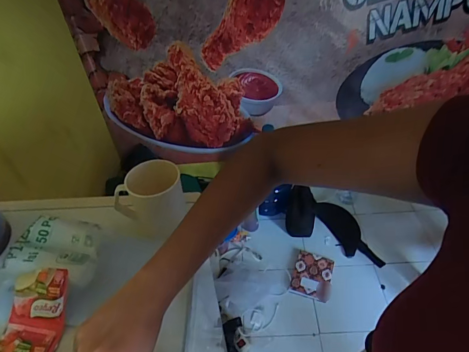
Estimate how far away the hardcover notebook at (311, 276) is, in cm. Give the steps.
Edges: (321, 256), (307, 297)
Real span ≈ 19.9 cm
Span in pixels = sqrt((321 - 307)^2 + (297 - 256)^2) = 43 px
Focal length ≈ 350 px
Distance from the camera = focal length * real span / span in pixels = 350 * 19.9 / 43 = 162.0 cm
